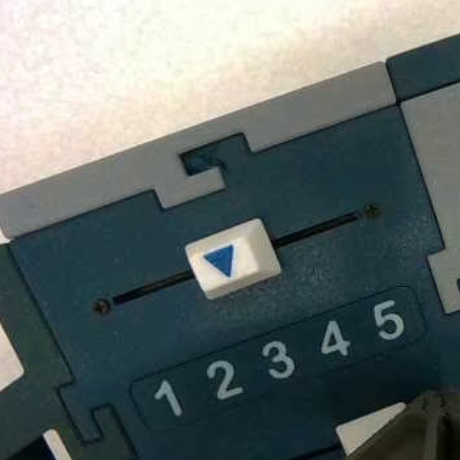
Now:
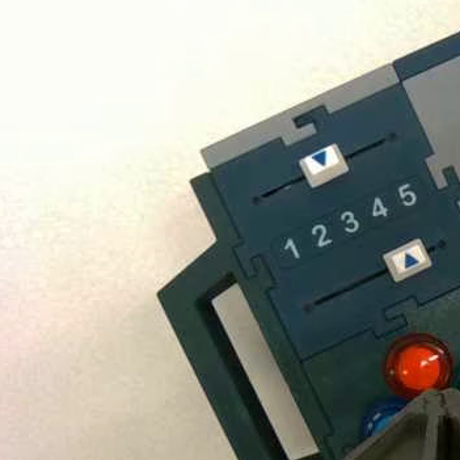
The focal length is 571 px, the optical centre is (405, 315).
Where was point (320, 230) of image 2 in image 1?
[222, 370]
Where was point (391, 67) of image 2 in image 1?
[383, 70]
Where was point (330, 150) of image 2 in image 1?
[245, 236]
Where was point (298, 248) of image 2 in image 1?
[179, 398]
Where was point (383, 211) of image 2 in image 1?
[341, 346]
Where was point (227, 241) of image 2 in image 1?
[45, 377]
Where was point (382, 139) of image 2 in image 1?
[350, 213]
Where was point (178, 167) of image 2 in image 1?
[19, 157]
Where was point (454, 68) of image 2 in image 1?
out of view
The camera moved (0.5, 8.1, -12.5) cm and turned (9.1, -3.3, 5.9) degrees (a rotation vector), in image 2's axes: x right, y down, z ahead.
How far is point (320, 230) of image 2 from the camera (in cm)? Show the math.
Match in image 1: (222, 370)
Lens distortion: small
With the camera's turn undone = (222, 370) rotated by (-9.1, 3.3, -5.9) degrees = (264, 479)
Shift in y = 479 - 230 = 249 px
Pixels from centre = 479 - 315 = 164 px
Depth = (focal length * move down - pixels from centre * move ahead) / shift = (571 * 8.1 - 164 * (-12.5)) / 249 = (4625.1 - (-2050)) / 249 = 6675.1 / 249 = 26.8 cm
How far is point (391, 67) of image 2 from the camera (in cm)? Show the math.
Match in image 1: (383, 70)
Lens distortion: small
With the camera's turn undone = (383, 70) rotated by (-9.1, 3.3, -5.9) degrees = (397, 173)
Shift in y = 173 - 67 = 106 px
Pixels from centre = 173 - 315 = -142 px
Depth = (focal length * move down - pixels from centre * move ahead) / shift = (571 * 8.1 - (-142) * (-12.5)) / 106 = (4625.1 - 1775) / 106 = 2850.1 / 106 = 26.9 cm
